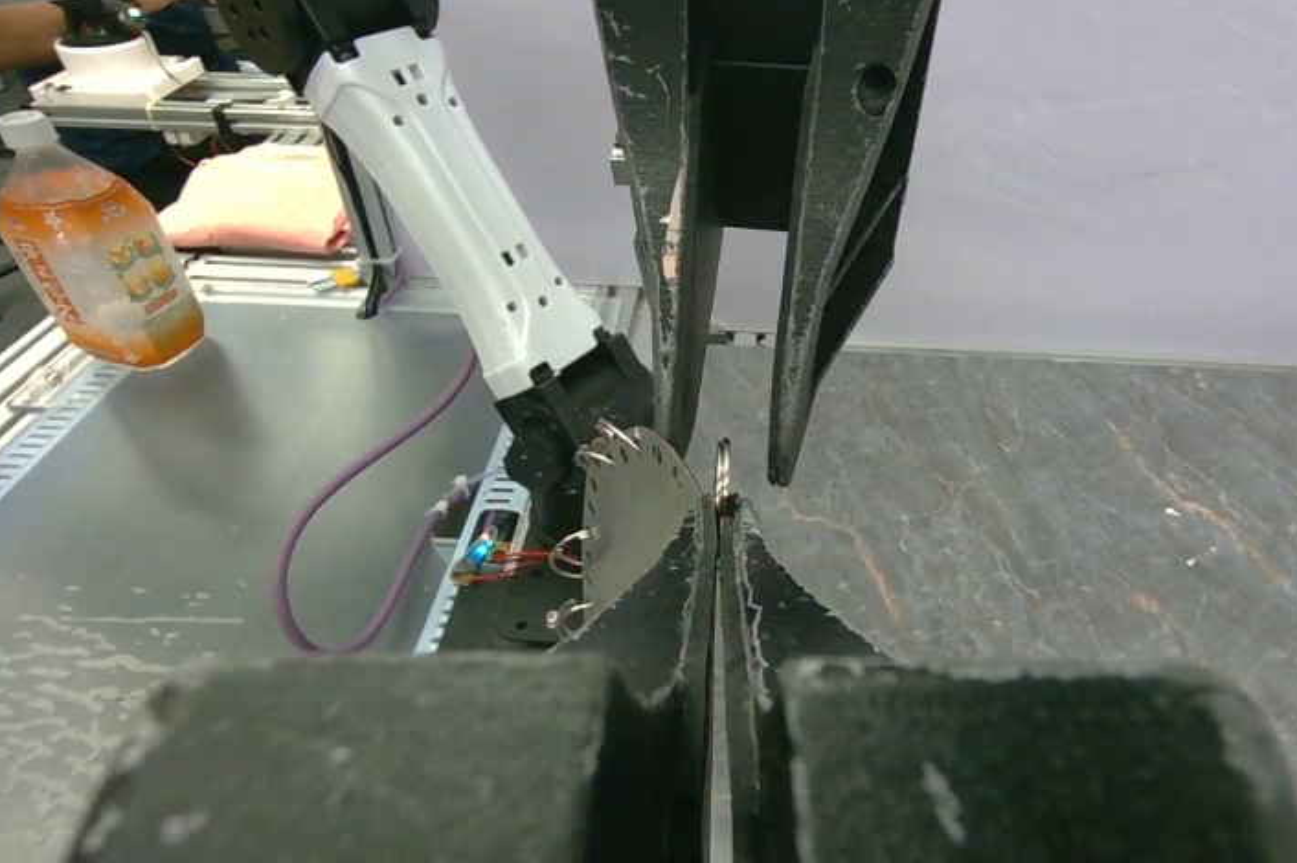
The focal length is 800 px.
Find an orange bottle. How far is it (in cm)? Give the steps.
Pixel: (101, 239)
Opposite edges: (25, 278), (147, 202)
Span in the image = √((147 − 25)² + (278 − 202)²) = 144 px
Real span ≈ 10.8 cm
Distance = focal length × real span ÷ span in the image = 800 × 10.8 ÷ 144 = 60.0 cm
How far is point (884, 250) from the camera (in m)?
0.20
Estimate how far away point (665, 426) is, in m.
0.17
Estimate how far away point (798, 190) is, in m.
0.16
